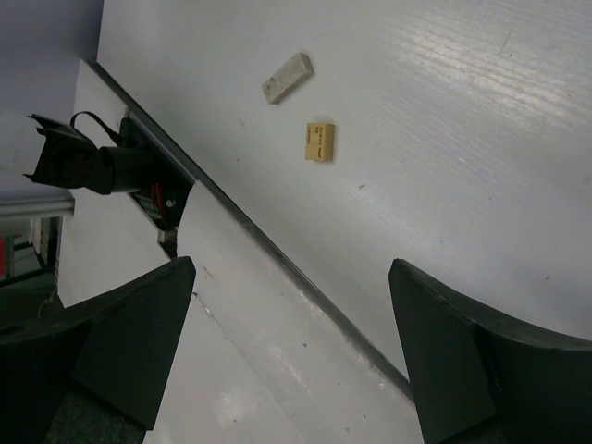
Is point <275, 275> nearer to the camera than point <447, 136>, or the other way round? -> Point <447, 136>
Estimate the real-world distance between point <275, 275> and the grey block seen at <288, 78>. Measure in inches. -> Approx. 7.6 inches
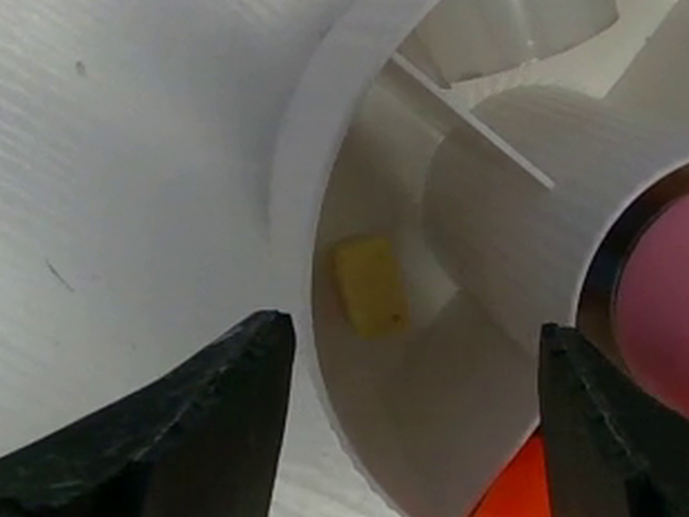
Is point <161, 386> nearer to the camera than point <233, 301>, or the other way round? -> Point <161, 386>
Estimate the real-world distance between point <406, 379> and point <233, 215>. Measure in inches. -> Approx. 2.7 inches
